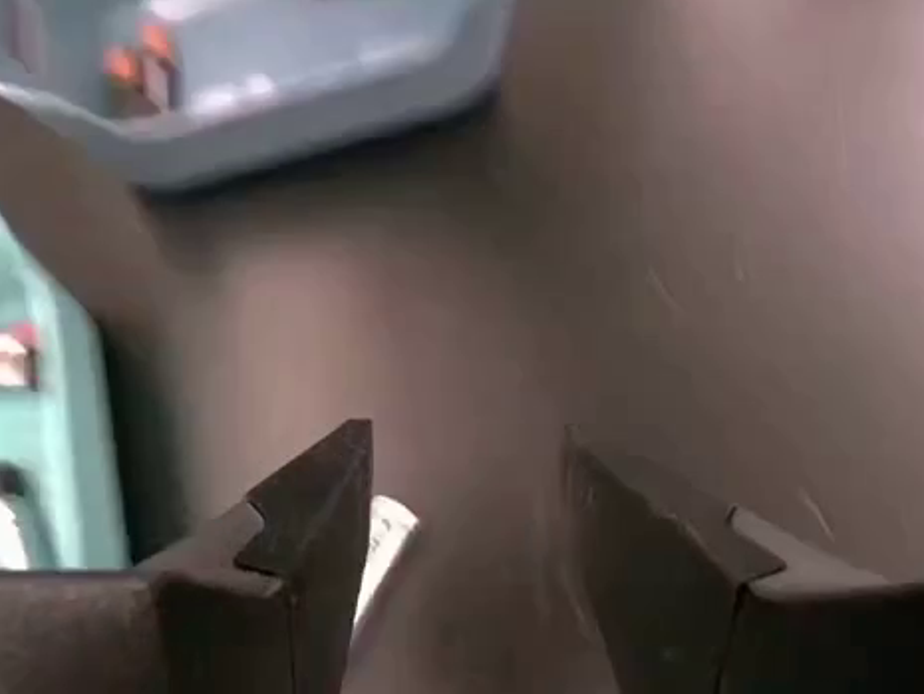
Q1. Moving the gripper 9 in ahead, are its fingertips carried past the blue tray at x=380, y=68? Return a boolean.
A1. true

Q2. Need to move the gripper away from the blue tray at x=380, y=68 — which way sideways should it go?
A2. right

